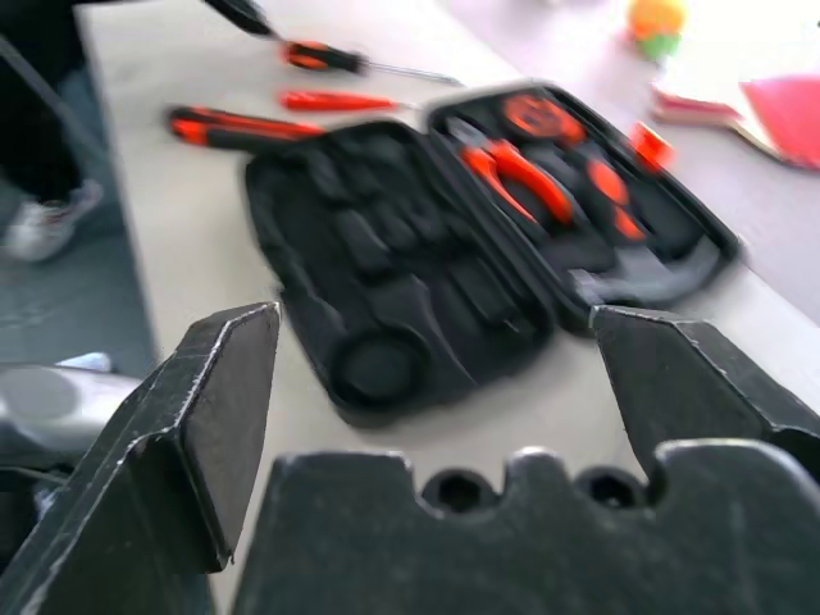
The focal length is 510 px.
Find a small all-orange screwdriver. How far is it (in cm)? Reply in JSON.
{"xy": [295, 99], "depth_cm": 45.1}
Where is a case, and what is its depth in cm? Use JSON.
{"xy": [423, 294], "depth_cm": 30.8}
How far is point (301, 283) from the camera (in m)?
0.311
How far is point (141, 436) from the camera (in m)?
0.058
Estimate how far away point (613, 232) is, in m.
0.333
